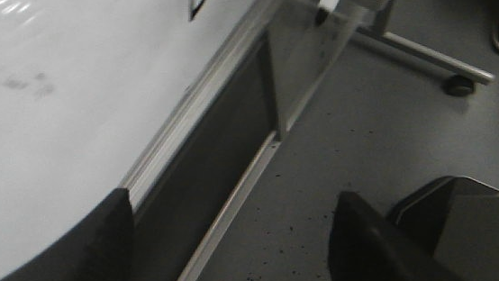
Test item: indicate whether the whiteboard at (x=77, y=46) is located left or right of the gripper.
Going by the photo, left.
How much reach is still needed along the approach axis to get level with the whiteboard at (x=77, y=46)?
Roughly 14.1 centimeters.
